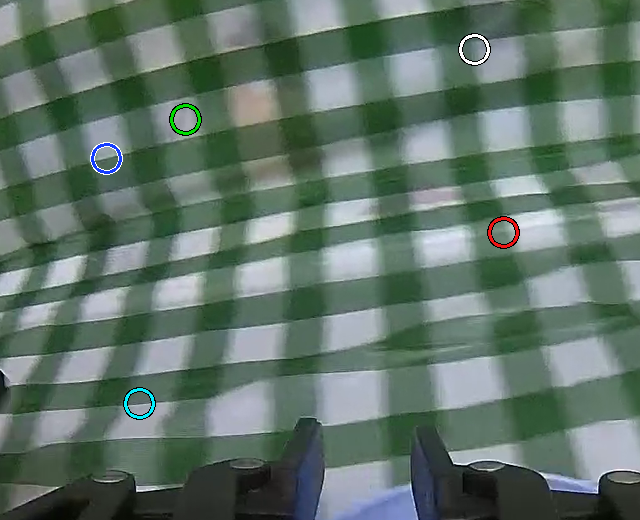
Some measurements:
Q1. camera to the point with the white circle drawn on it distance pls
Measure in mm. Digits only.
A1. 423

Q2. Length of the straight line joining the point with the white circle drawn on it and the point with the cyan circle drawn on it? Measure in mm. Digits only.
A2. 327

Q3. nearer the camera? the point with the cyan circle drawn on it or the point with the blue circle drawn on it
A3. point with the cyan circle drawn on it

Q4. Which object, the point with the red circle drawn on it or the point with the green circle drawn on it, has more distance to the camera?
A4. point with the green circle drawn on it

